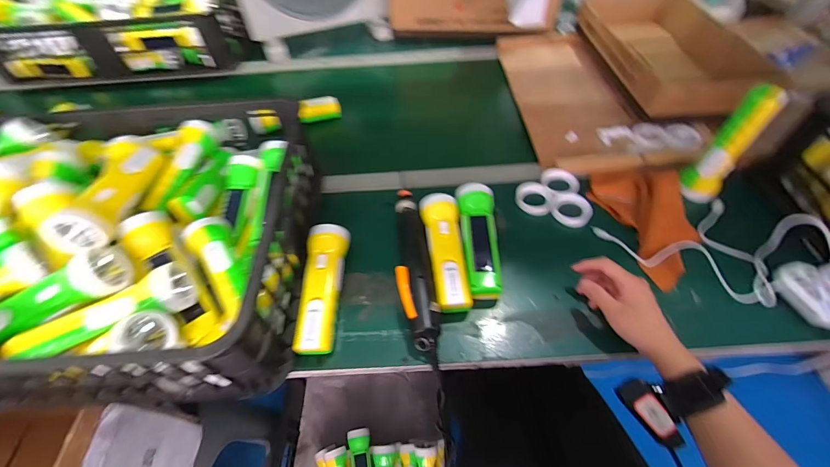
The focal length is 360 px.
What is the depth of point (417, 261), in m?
0.470
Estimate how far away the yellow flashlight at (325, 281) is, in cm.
46.7
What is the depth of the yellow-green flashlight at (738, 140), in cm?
50.4
